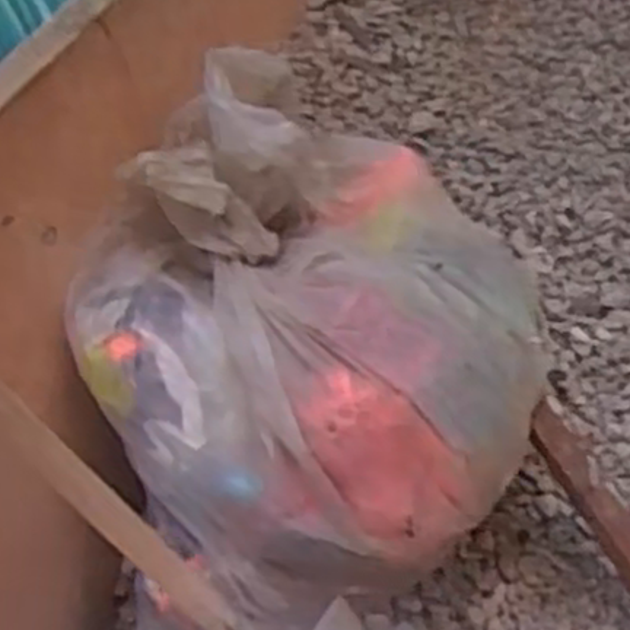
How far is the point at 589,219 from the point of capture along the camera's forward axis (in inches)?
64.38

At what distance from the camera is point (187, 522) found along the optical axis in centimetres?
129.1

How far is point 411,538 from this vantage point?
1196 mm

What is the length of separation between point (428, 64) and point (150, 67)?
0.51 meters

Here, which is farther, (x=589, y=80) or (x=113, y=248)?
(x=589, y=80)

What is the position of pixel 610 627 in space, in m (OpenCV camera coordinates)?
(0.388, 0.412, 1.475)

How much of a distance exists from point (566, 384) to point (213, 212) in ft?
1.96

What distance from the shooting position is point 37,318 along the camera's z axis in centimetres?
123.9

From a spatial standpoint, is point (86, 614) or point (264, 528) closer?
point (264, 528)

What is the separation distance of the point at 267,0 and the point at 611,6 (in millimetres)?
559

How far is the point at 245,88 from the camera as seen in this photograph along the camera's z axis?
4.249 ft

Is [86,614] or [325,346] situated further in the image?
[86,614]

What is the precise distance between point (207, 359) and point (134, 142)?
11.16 inches

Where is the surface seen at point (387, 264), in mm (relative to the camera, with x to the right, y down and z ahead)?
(80, -56, 1246)

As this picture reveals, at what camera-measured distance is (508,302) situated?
1.26 m

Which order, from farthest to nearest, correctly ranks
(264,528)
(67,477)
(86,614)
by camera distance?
(86,614), (264,528), (67,477)

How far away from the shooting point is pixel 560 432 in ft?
4.43

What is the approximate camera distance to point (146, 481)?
130.7cm

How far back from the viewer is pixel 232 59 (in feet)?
4.06

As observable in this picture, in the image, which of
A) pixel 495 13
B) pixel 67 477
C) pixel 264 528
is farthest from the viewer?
pixel 495 13

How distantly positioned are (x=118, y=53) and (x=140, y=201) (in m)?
0.18

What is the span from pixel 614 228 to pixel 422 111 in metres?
0.34

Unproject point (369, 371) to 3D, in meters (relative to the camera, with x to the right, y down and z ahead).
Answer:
(0.057, 0.058, 1.168)
